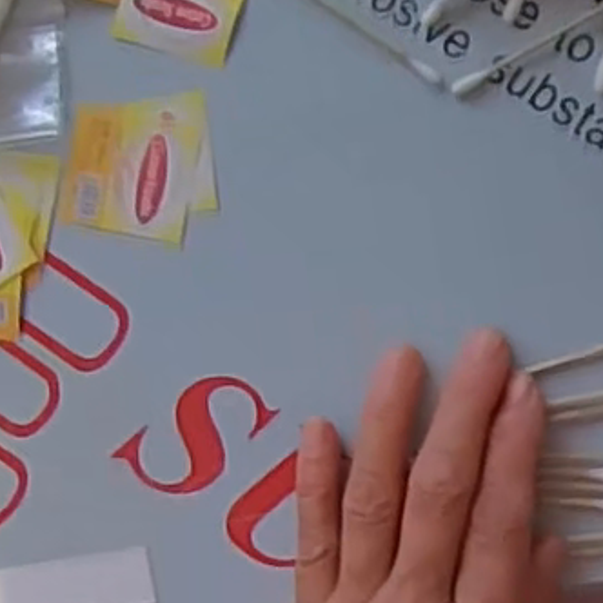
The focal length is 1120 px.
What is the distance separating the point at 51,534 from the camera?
373 mm

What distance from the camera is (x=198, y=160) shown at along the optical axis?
36.6cm

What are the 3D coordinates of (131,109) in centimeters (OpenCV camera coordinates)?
(-5.6, -6.3, 36.9)

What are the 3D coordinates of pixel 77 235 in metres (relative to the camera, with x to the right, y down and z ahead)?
(-0.075, -0.022, 0.371)

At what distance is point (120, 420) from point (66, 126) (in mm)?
100

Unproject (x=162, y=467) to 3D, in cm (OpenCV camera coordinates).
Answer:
(-4.6, 5.5, 36.7)

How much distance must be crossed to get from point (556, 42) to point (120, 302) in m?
0.162

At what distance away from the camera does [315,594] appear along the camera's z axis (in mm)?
348

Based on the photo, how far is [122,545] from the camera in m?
0.370

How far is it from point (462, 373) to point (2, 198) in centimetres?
16.3

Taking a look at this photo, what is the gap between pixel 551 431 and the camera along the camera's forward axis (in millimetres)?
348

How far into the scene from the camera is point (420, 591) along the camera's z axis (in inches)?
12.84

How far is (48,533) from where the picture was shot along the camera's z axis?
1.224ft

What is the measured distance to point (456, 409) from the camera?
0.336 meters

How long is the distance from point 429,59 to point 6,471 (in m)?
0.194

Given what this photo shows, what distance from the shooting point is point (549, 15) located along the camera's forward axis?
35.0cm

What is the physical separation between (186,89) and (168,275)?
0.199 ft

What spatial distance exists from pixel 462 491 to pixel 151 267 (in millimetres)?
123
